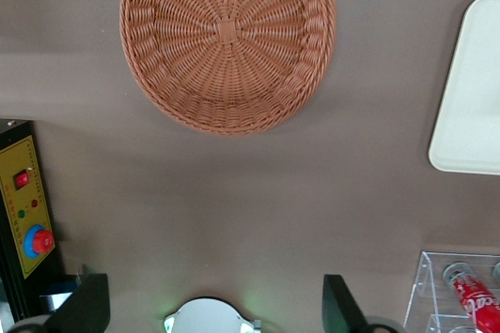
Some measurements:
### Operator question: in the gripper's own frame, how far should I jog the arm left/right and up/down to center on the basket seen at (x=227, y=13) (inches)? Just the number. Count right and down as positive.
-0.5, -8.1

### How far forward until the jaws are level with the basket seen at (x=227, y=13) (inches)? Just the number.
15.7

